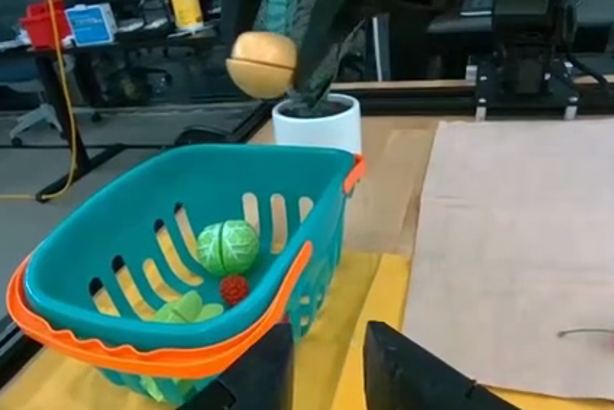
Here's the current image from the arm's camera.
[request] left or right of the gripper, the green cabbage-like toy?
[reply] Left
[request] left or right of the gripper, the tan toy potato?
[reply] Left
[request] Homework: given the wrist camera view, must the robot's hand move up or down to point directly at the tan toy potato?
[reply] Up
[request] After a 0.4m push forward along its pointing axis, is the end effector still shy of the tan toy potato? Answer yes or no.
[reply] No
